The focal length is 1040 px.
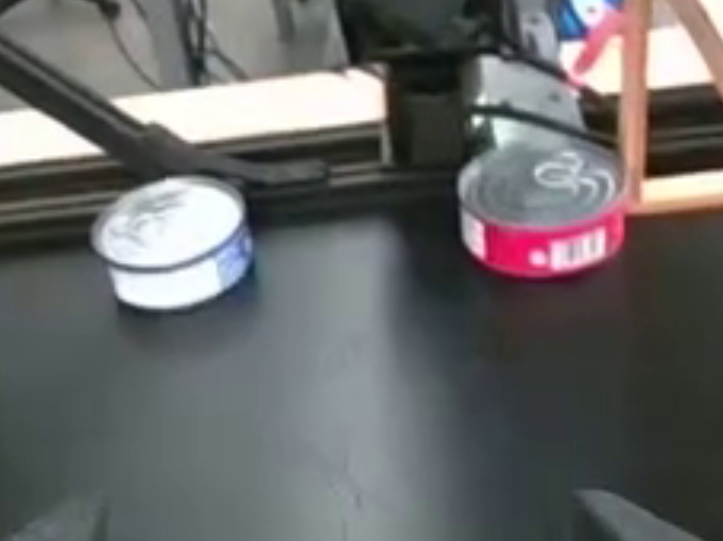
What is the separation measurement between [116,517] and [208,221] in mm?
184

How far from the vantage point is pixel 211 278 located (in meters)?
0.565

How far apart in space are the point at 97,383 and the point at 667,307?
0.295 m

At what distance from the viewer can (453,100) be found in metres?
0.599

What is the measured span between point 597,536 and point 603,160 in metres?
0.507

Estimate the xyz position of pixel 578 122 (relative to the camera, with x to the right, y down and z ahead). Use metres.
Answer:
(0.122, -0.083, 0.616)

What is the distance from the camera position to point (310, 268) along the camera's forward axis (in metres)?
0.599

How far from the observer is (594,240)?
0.553m

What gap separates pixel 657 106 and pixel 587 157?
0.086 m

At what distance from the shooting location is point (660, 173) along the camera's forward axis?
24.49 inches

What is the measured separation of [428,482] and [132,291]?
209 mm

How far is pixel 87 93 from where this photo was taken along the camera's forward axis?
0.592m

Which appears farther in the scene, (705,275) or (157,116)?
(157,116)

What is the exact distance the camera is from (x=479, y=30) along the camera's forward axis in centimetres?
54.4

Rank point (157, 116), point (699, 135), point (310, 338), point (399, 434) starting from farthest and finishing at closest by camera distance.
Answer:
1. point (157, 116)
2. point (699, 135)
3. point (310, 338)
4. point (399, 434)

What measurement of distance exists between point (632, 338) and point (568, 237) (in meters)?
0.064

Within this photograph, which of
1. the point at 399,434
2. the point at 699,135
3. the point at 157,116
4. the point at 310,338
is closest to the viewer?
the point at 399,434

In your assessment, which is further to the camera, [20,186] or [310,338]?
[20,186]

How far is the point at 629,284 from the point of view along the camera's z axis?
550 millimetres

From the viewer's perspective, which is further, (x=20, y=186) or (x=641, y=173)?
(x=20, y=186)

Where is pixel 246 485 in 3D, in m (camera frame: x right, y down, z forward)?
(-0.053, 0.098, 0.460)

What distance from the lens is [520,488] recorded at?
1.442ft

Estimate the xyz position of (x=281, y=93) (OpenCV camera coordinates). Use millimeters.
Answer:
(-58, -123, 738)
